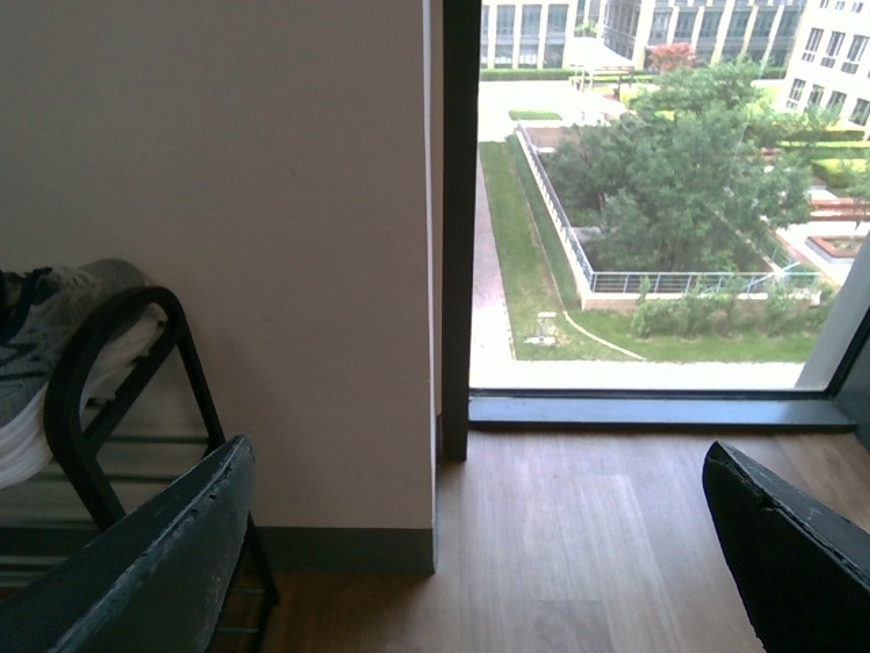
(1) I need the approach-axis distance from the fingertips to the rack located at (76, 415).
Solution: ~23.9 centimetres
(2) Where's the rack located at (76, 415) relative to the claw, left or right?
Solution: Left
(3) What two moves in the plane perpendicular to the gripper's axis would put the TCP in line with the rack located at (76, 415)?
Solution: Left 27.7 centimetres; down 18.5 centimetres
